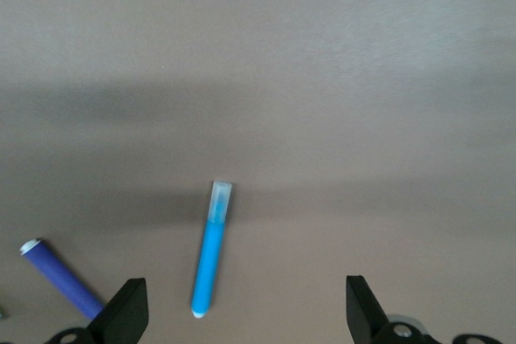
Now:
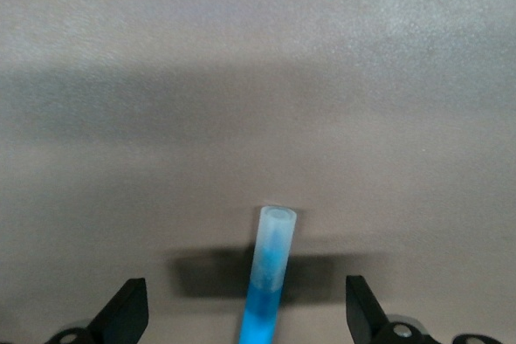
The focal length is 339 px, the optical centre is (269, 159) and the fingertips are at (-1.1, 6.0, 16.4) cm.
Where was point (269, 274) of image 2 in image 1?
[217, 215]
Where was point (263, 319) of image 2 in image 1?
[214, 237]
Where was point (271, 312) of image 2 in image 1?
[218, 233]
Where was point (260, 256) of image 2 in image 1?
[213, 206]
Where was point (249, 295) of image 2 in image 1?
[207, 226]
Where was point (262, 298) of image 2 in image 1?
[214, 227]
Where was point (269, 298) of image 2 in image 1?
[218, 226]
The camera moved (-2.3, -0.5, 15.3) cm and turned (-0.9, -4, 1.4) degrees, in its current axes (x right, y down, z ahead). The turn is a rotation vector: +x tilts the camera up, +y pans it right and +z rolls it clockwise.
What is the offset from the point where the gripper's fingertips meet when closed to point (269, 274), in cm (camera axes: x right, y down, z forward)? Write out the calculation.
Same point in image 1: (217, 215)
Lens distortion: small
Corrected for the turn = (217, 215) rotated by (0.9, 4, -1.4) degrees = (242, 210)
Disparity in y = 210 − 274 = -64 px
Pixels from centre = 210 − 159 = 51 px
Depth = (focal length × move down − pixels from centre × move ahead) ÷ disparity = (339 × (-0.5) − 51 × 15.3) ÷ (-64) = (-169.5 − 780.3) ÷ (-64) = -949.8 ÷ (-64) = 14.8 cm
Right of the camera = (x − centre x) × depth ÷ focal length = (269 − 269) × 14.8 ÷ 339 = 0.0 cm
Down from the camera = (y − centre y) × depth ÷ focal length = (274 − 159) × 14.8 ÷ 339 = 5.0 cm
Offset = (right, down, depth) − fingertips = (0.0, 5.0, 14.8) − (-1.1, 6.0, 16.4) = (1.1, -1.0, -1.6) cm
Between the fingers? maybe
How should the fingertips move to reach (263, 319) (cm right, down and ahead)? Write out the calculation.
Same point in image 1: (214, 237)
Lens distortion: small
Corrected for the turn = (214, 237) rotated by (0.9, 4, -1.4) degrees = (240, 232)
Disparity in y = 232 − 319 = -87 px
Pixels from centre = 232 − 159 = 73 px
Depth = (focal length × move down − pixels from centre × move ahead) ÷ disparity = (339 × (-0.5) − 73 × 15.3) ÷ (-87) = (-169.5 − 1116.9) ÷ (-87) = -1286.4 ÷ (-87) = 14.8 cm
Right of the camera = (x − centre x) × depth ÷ focal length = (263 − 269) × 14.8 ÷ 339 = -0.3 cm
Down from the camera = (y − centre y) × depth ÷ focal length = (319 − 159) × 14.8 ÷ 339 = 7.0 cm
Offset = (right, down, depth) − fingertips = (-0.3, 7.0, 14.8) − (-1.1, 6.0, 16.4) = (0.8, 1.0, -1.6) cm
Between the fingers? yes
